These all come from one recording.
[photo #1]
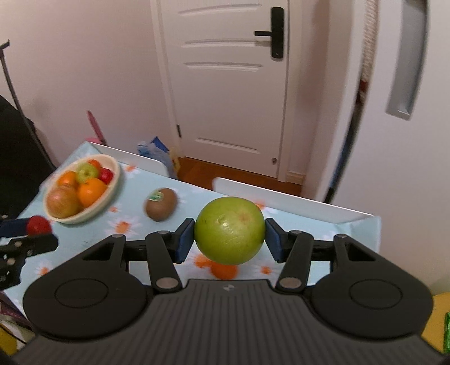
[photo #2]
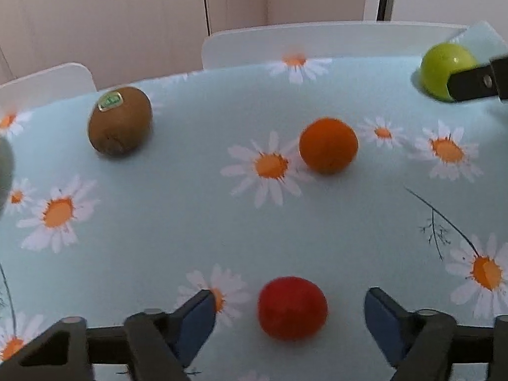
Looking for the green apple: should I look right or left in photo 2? right
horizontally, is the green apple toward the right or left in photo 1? left
